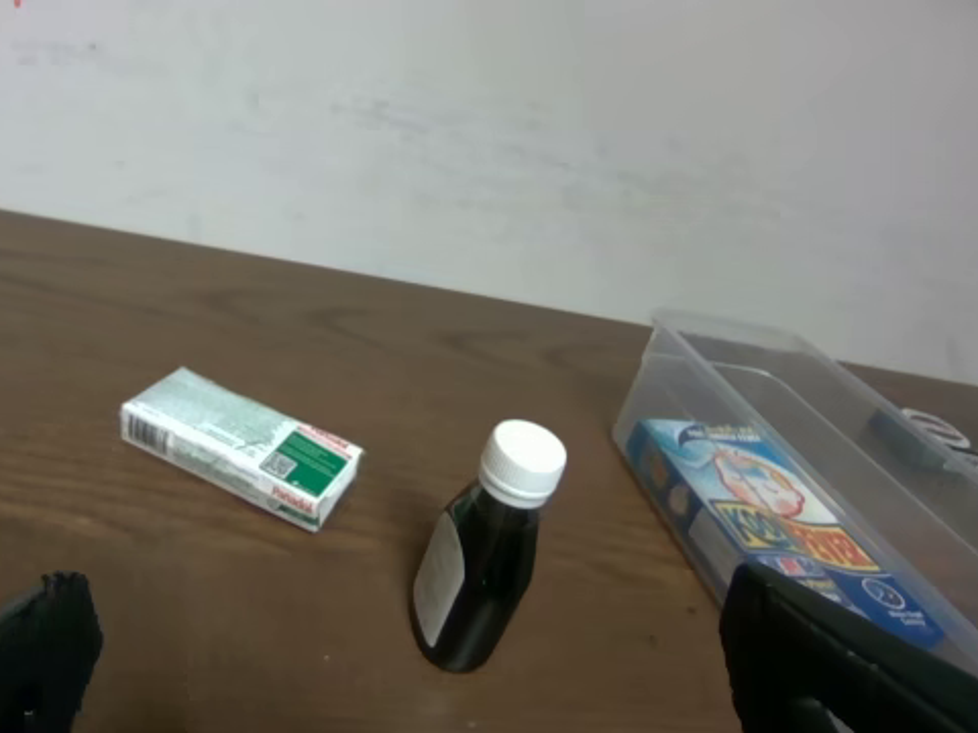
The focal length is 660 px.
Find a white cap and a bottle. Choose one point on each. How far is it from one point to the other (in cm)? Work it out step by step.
White cap: at (522, 461), depth: about 24.3 cm
Bottle: at (477, 567), depth: about 26.1 cm
Gap in the image plane: about 4.7 cm
Depth gap = 26.1 - 24.3 = 1.8 cm
Straight-line distance = sqrt(gap in the image plane^2 + depth gap^2) = sqrt(4.7^2 + 1.8^2) = 5.0 cm
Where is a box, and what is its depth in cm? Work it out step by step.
Pixel: (278, 461)
Opposite edges: (142, 394), (343, 494)
Apparent span = sqrt((343 - 142)^2 + (494 - 394)^2) = 225 px
Physical span: about 12.2 cm
Depth = focal length * physical span / apparent span = 660 * 12.2 / 225 = 35.8 cm
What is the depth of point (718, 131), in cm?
58.1
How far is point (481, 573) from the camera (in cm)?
26.2
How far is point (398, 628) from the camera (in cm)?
30.2
